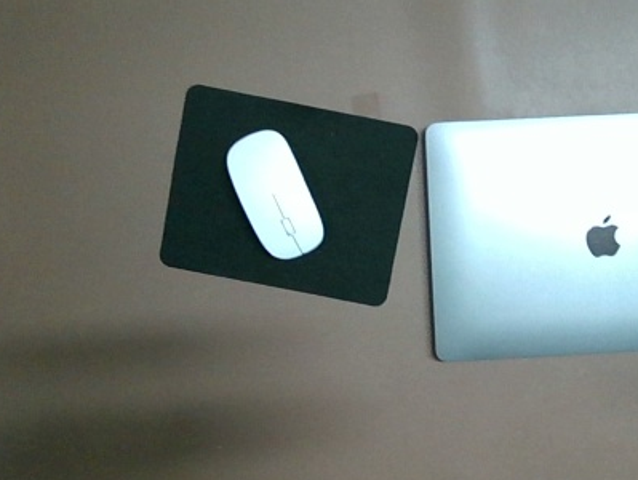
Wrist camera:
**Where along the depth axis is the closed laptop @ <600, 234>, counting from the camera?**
20.6 inches

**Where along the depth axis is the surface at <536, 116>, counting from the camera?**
20.9 inches

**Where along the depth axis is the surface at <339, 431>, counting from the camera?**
22.1 inches

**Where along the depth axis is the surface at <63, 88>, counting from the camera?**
22.7 inches

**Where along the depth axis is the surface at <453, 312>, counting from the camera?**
21.3 inches

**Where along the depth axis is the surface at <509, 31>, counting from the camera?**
21.0 inches

